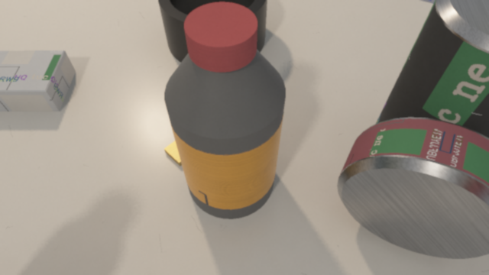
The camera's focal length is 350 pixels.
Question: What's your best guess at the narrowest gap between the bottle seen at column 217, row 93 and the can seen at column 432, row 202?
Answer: 37 mm.

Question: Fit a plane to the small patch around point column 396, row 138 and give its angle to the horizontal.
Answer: 37°.

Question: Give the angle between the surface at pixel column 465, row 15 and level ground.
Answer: 1°.

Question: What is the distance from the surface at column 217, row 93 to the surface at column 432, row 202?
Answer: 115 mm.

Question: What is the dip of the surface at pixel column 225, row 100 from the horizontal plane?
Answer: 56°.

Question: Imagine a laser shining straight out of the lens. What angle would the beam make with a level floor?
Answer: 54°.

